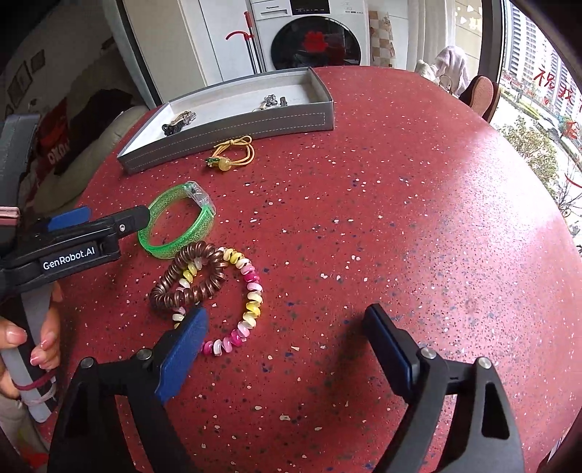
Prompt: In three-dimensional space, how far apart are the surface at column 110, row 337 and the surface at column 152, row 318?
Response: 2.1 inches

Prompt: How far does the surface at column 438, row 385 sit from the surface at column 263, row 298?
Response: 4.2 inches

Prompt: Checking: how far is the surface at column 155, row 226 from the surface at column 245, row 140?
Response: 5.3 inches

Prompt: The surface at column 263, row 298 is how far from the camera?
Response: 5.3 inches

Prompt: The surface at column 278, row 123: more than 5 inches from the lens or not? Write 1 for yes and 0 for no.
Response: 1

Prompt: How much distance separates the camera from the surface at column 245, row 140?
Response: 9.0 inches

